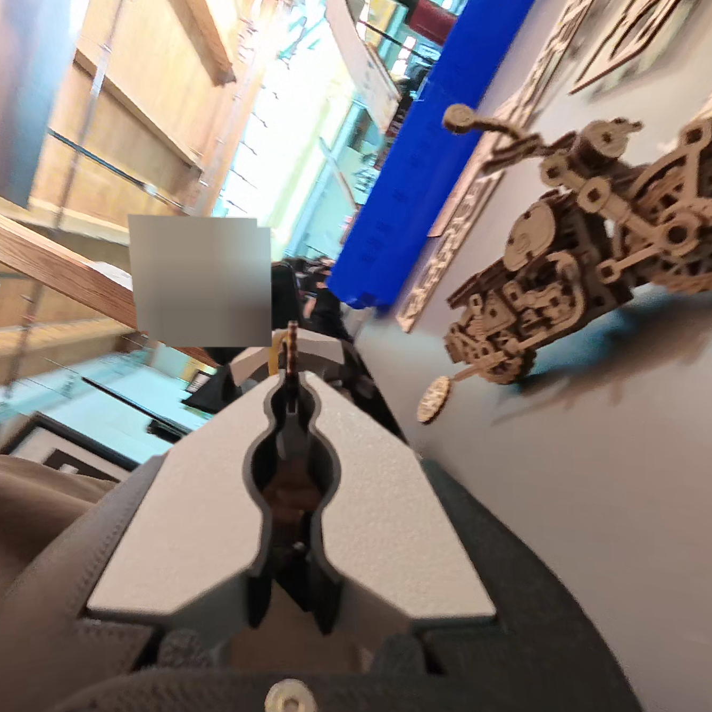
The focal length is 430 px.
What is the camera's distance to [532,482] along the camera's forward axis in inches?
6.34

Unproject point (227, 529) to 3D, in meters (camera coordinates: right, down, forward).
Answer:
(-0.024, 0.032, 0.071)

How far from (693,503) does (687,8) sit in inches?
10.53

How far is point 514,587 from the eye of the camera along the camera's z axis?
0.068 meters

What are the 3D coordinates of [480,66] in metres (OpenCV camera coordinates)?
(0.204, -0.500, 0.890)

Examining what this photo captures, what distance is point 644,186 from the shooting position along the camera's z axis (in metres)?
0.142

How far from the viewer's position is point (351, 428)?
10.3 centimetres

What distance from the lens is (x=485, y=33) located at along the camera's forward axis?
881mm

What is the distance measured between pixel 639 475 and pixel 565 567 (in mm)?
33

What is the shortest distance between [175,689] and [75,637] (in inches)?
0.76

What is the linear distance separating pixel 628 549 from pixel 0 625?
0.443ft

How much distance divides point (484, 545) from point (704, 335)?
0.099 meters

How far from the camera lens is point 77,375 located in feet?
14.217

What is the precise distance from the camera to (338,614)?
2.69 inches

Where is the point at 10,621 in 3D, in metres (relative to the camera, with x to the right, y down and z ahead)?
(-0.051, 0.039, 0.051)

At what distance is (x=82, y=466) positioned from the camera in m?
0.714

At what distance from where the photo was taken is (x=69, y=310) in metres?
4.641

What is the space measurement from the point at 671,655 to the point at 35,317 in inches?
207.53
